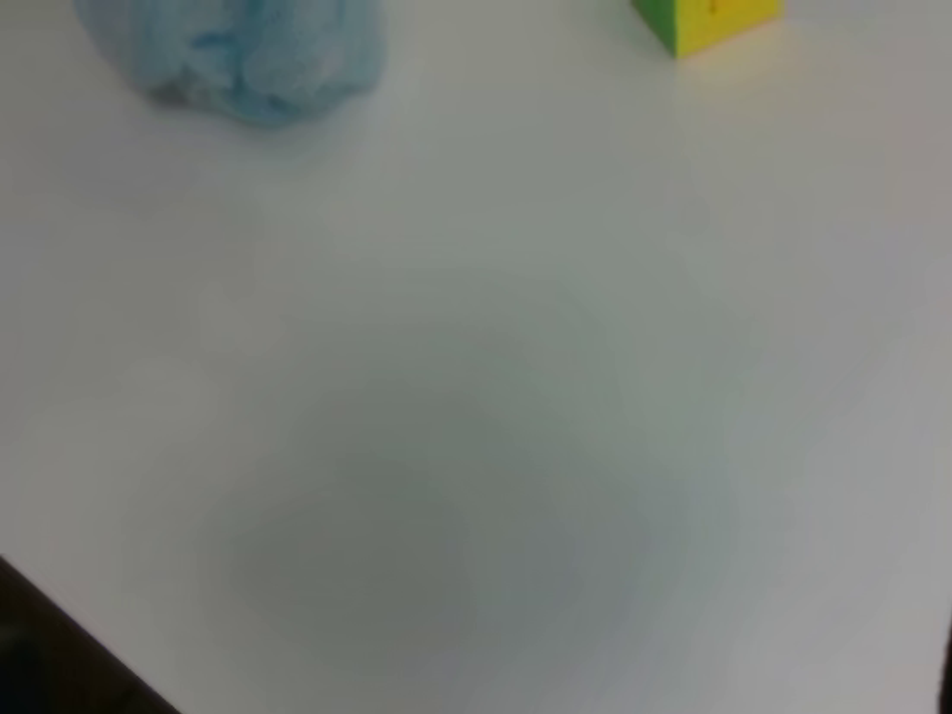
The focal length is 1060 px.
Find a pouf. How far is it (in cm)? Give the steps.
Pixel: (234, 52)
Endpoints: (107, 63), (382, 63)
Apparent span = 382 - 107 = 275 px
Physical span ≈ 11.3 cm
Depth = focal length · physical span / apparent span = 1060 · 11.3 / 275 = 43.6 cm
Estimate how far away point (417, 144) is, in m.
0.441
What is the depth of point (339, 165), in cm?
43.7
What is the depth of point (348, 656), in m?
0.355
